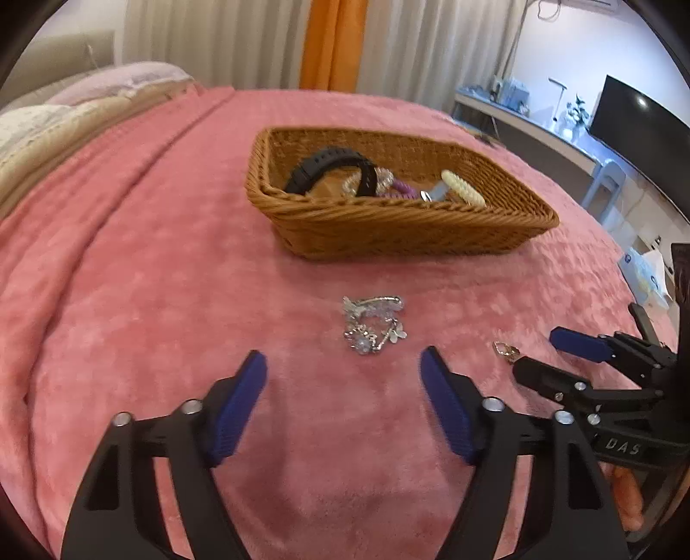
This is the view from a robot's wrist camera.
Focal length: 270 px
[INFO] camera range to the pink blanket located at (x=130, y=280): 150mm.
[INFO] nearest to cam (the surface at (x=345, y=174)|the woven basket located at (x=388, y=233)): The woven basket located at (x=388, y=233).
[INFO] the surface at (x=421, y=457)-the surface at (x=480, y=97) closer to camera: The surface at (x=421, y=457).
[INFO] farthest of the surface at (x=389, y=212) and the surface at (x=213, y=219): The surface at (x=213, y=219).
